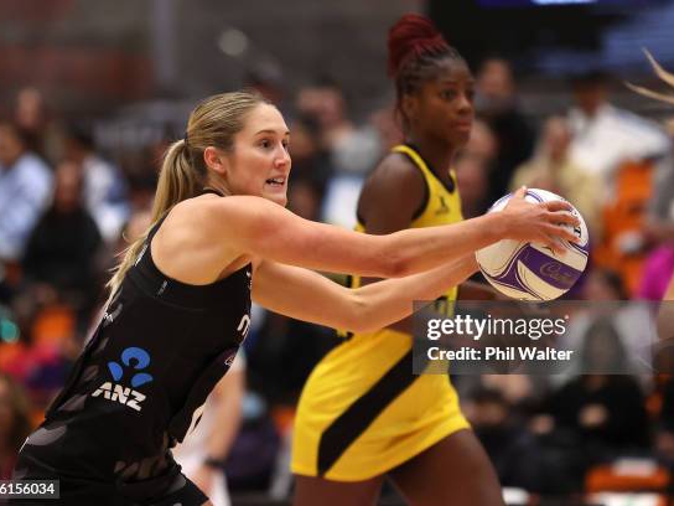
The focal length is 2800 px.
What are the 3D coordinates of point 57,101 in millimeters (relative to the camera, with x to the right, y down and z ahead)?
(-2898, -1574, 29023)

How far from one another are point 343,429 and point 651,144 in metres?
10.1

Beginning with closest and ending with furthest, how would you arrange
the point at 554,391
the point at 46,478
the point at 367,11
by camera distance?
the point at 46,478 < the point at 554,391 < the point at 367,11

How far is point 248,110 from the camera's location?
8399mm

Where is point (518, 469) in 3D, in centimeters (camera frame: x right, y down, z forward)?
(102, 121, 1566)

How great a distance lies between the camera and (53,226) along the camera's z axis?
2185 cm

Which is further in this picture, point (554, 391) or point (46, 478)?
point (554, 391)

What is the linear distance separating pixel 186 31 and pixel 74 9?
261 centimetres

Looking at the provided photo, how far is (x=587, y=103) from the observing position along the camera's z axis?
1965 centimetres

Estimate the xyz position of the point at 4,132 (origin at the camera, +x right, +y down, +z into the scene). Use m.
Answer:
(-2.76, -1.00, 23.23)

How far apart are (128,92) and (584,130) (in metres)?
9.43

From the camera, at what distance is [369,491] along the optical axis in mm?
10226

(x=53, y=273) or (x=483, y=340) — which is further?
(x=53, y=273)

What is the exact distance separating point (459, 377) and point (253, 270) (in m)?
7.87

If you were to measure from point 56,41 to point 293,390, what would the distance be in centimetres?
1091

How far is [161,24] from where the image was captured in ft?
88.9

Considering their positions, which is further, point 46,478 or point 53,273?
point 53,273

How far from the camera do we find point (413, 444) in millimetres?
10179

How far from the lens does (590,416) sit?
16.0 metres

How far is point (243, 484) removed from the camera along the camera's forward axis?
17.3 m

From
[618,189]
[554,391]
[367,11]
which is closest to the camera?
[554,391]

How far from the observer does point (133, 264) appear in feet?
27.0

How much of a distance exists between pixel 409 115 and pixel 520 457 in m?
5.31
